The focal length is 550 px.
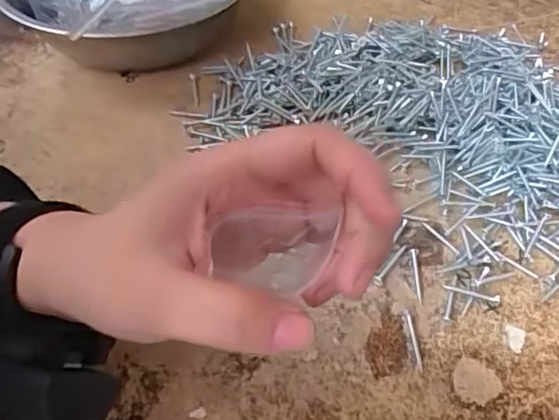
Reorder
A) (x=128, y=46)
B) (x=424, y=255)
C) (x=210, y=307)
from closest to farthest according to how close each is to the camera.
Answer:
(x=210, y=307) → (x=424, y=255) → (x=128, y=46)

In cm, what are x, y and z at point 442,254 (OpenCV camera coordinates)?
(10.6, 2.9, 34.5)

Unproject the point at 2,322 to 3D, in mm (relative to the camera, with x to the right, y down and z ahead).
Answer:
(-107, 43, 250)

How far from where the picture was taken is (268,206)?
0.198 m

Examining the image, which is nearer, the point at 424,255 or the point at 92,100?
the point at 424,255

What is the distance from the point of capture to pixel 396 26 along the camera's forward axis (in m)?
0.469

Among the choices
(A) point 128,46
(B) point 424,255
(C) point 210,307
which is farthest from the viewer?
(A) point 128,46

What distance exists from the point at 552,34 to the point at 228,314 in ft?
1.514

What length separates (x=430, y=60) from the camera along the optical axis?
456 millimetres

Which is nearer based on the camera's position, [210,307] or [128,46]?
[210,307]

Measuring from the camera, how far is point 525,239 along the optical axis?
1.117 ft

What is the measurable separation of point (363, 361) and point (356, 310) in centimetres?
3.0

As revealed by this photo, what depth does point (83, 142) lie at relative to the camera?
0.430 meters

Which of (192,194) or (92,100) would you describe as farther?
(92,100)

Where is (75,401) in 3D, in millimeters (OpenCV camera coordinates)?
(-79, 75, 254)

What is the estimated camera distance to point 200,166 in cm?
19.8

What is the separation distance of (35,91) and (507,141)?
0.368 meters

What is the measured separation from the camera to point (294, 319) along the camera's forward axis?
0.182 metres

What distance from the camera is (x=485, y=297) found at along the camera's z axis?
320mm

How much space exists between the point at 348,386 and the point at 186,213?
6.08 inches

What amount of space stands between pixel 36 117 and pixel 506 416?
386 millimetres

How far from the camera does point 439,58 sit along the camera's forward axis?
1.496 ft

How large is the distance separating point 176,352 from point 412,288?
137 millimetres
